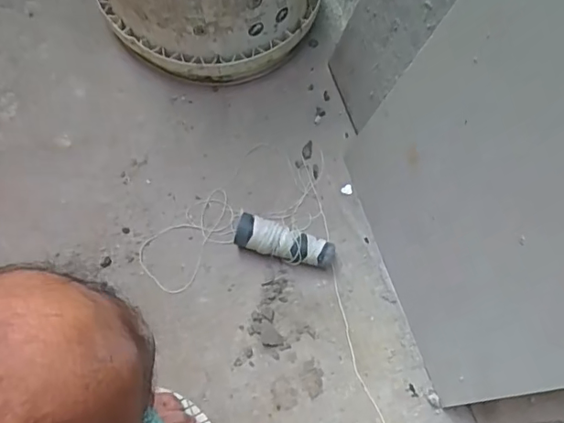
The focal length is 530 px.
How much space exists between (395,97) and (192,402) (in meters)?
0.405

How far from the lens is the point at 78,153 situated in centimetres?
70.4

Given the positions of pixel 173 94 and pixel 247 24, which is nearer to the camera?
pixel 247 24

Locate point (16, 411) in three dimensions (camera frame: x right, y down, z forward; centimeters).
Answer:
(-7.7, 5.8, 15.4)

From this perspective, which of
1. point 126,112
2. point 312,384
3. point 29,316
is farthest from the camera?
point 126,112

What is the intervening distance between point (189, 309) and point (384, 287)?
0.773 ft

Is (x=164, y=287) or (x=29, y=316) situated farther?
(x=164, y=287)

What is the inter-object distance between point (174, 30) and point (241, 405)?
0.456 meters

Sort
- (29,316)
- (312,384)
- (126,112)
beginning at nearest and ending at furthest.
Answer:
(29,316) → (312,384) → (126,112)

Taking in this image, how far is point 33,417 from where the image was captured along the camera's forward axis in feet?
0.512

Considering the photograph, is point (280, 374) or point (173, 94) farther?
point (173, 94)

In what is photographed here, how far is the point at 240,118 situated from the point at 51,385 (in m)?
0.587

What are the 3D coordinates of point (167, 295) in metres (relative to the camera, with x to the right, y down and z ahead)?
(-0.139, 0.101, 0.638)

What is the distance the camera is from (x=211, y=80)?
0.714 metres

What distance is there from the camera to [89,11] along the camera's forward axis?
2.490ft

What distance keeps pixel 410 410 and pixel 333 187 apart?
28.4 centimetres

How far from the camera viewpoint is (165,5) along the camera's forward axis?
616 millimetres

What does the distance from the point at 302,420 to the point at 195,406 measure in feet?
0.396

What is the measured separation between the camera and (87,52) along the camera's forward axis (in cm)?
74.3

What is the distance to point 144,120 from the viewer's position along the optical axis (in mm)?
713

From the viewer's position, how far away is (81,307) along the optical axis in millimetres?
182

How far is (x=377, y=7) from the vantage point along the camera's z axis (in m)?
0.605

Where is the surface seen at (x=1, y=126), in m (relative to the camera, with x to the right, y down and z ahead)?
(-0.373, -0.113, 0.705)
